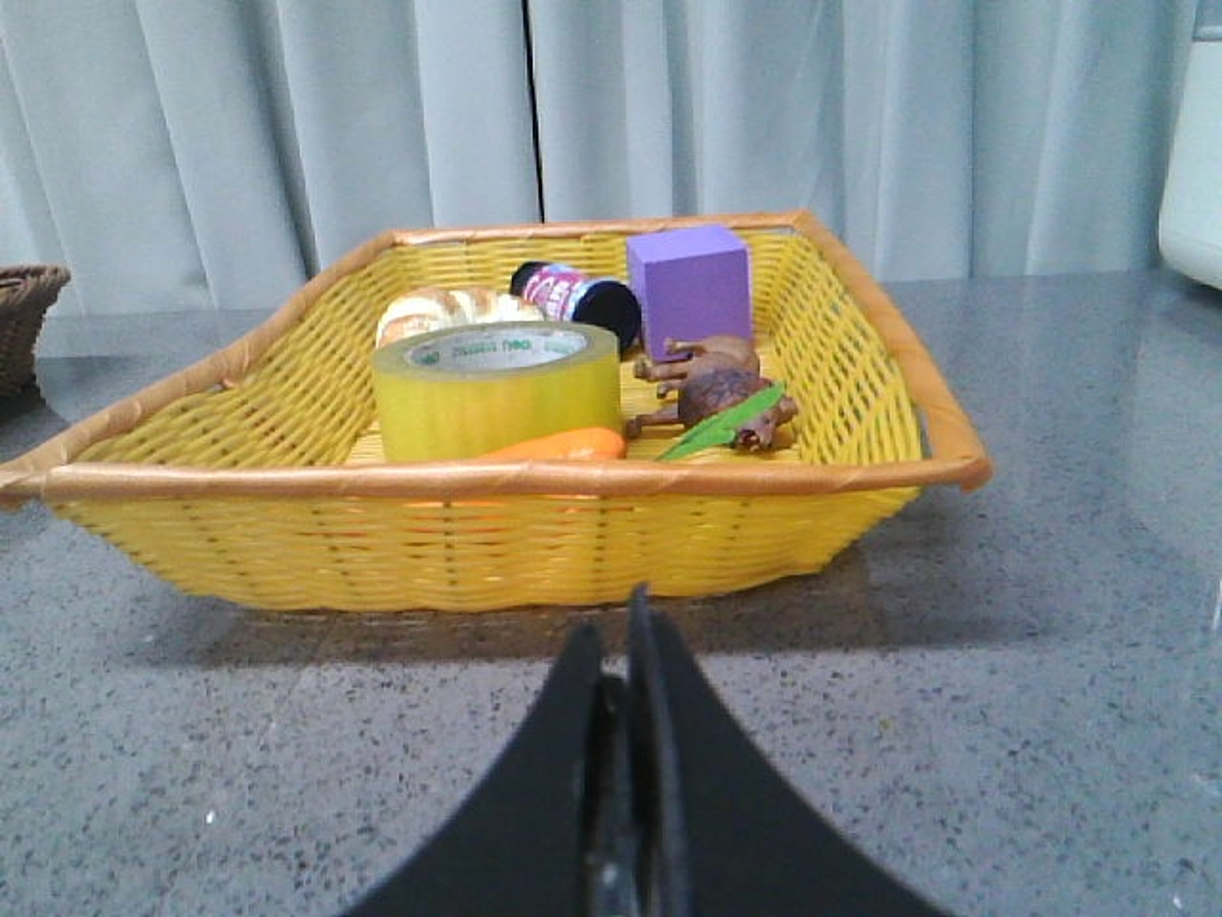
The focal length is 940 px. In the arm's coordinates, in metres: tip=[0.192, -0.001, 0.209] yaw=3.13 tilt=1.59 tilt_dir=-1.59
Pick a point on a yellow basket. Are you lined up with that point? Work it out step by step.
Yellow basket: at (239, 476)
Spot straight below the gripper: below the picture
Error right in the picture ~ -0.114 m
Error up in the picture ~ 0.159 m
Picture right, in the arm's axes = (cos(yaw), sin(yaw)) = (cos(3.13), sin(3.13)) = (-1.000, 0.012)
Picture up, in the arm's axes = (-sin(yaw), cos(yaw)) = (-0.012, -1.000)
Move = error right * picture right + error up * picture up = -0.114 * (-1.000, 0.012) + 0.159 * (-0.012, -1.000) = (0.112, -0.160) m
Target = tip + move = (0.192, -0.001) + (0.112, -0.160) = (0.304, -0.161) m
Distance to move = sqrt(0.112**2 + (-0.160)**2) = 0.195 m
Lined up (within 0.02 m)? 0.195 >= 0.02, so no
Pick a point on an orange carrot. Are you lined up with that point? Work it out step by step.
Orange carrot: at (592, 444)
Spot straight below the gripper: below the picture
Error right in the picture ~ -0.011 m
Error up in the picture ~ 0.205 m
Picture right, in the arm's axes = (cos(yaw), sin(yaw)) = (cos(3.13), sin(3.13)) = (-1.000, 0.012)
Picture up, in the arm's axes = (-sin(yaw), cos(yaw)) = (-0.012, -1.000)
Move = error right * picture right + error up * picture up = -0.011 * (-1.000, 0.012) + 0.205 * (-0.012, -1.000) = (0.009, -0.205) m
Target = tip + move = (0.192, -0.001) + (0.009, -0.205) = (0.201, -0.206) m
Distance to move = sqrt(0.009**2 + (-0.205)**2) = 0.205 m
Lined up (within 0.02 m)? 0.205 >= 0.02, so no
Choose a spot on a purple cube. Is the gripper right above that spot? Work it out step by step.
Purple cube: at (690, 276)
Spot straight below the gripper: below the picture
Error right in the picture ~ 0.041 m
Error up in the picture ~ 0.421 m
Picture right, in the arm's axes = (cos(yaw), sin(yaw)) = (cos(3.13), sin(3.13)) = (-1.000, 0.012)
Picture up, in the arm's axes = (-sin(yaw), cos(yaw)) = (-0.012, -1.000)
Move = error right * picture right + error up * picture up = 0.041 * (-1.000, 0.012) + 0.421 * (-0.012, -1.000) = (-0.046, -0.421) m
Target = tip + move = (0.192, -0.001) + (-0.046, -0.421) = (0.146, -0.422) m
Distance to move = sqrt((-0.046)**2 + (-0.421)**2) = 0.424 m
Lined up (within 0.02 m)? 0.424 >= 0.02, so no
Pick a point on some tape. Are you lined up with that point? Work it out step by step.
Tape: at (461, 392)
Spot straight below the gripper: below the picture
Error right in the picture ~ -0.064 m
Error up in the picture ~ 0.257 m
Picture right, in the arm's axes = (cos(yaw), sin(yaw)) = (cos(3.13), sin(3.13)) = (-1.000, 0.012)
Picture up, in the arm's axes = (-sin(yaw), cos(yaw)) = (-0.012, -1.000)
Move = error right * picture right + error up * picture up = -0.064 * (-1.000, 0.012) + 0.257 * (-0.012, -1.000) = (0.061, -0.258) m
Target = tip + move = (0.192, -0.001) + (0.061, -0.258) = (0.253, -0.259) m
Distance to move = sqrt(0.061**2 + (-0.258)**2) = 0.265 m
Lined up (within 0.02 m)? 0.265 >= 0.02, so no
